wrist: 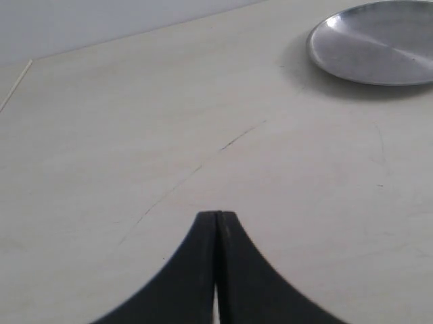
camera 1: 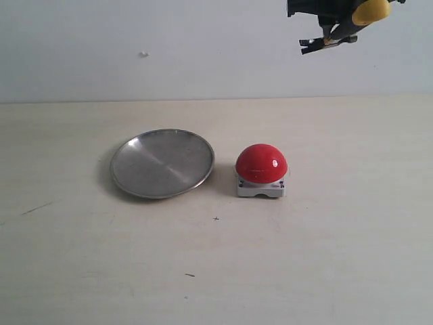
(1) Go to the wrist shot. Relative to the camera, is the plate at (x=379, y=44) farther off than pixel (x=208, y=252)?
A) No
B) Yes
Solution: B) Yes
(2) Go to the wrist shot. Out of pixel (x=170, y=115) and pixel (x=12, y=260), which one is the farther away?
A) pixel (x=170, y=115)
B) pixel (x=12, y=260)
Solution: A) pixel (x=170, y=115)
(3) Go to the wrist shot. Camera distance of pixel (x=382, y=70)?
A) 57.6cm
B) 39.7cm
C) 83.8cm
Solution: B) 39.7cm
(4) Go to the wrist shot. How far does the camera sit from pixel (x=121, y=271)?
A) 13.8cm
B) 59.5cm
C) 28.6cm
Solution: C) 28.6cm
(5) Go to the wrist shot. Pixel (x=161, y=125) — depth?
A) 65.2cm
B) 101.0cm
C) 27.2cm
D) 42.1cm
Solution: D) 42.1cm
